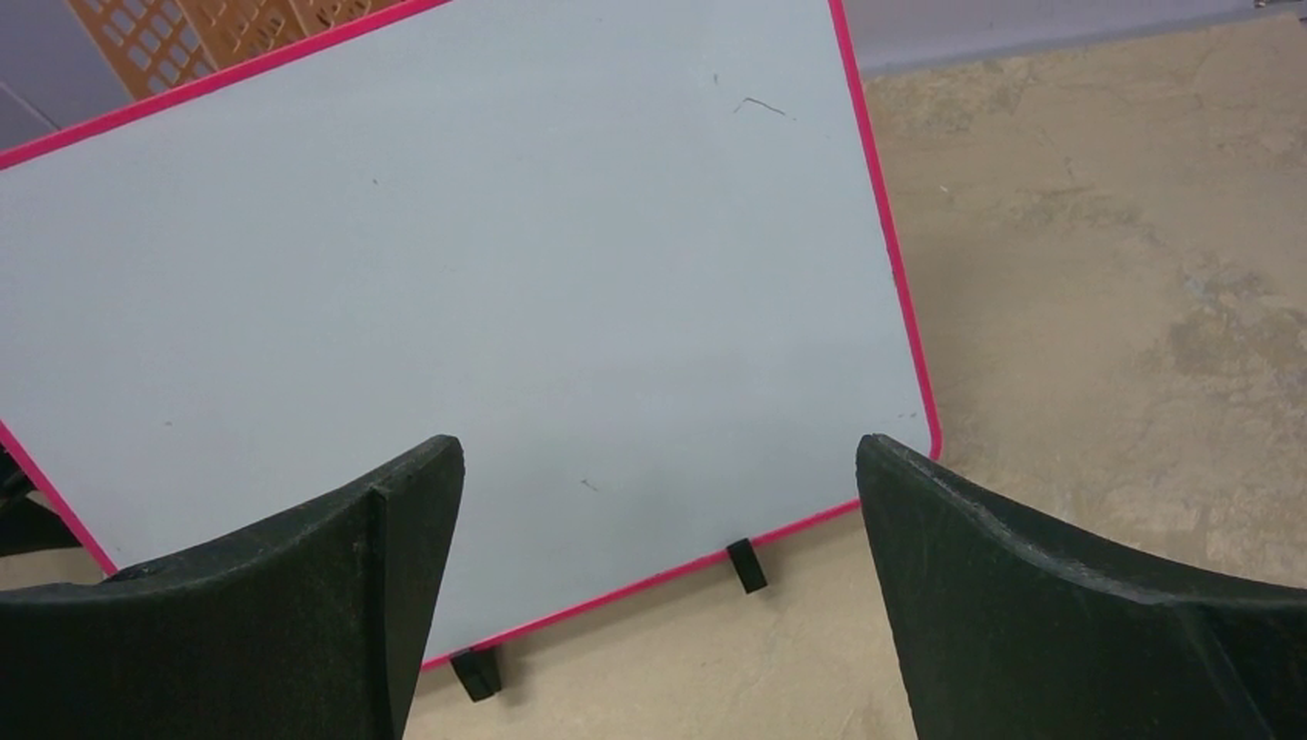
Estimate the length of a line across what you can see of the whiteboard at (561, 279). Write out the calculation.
True size ~ 41.1 cm
Edges: (34, 478), (868, 164)
Apparent size = sqrt((868 - 34)**2 + (478 - 164)**2) = 891 px
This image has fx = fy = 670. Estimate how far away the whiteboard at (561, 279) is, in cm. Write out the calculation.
Distance = focal length * true size / apparent size = 670 * 41.1 / 891 = 30.9 cm
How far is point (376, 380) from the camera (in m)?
0.306
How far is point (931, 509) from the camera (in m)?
0.110
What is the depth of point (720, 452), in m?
0.345
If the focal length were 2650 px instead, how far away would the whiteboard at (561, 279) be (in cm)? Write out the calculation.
Distance = focal length * true size / apparent size = 2650 * 41.1 / 891 = 122.2 cm
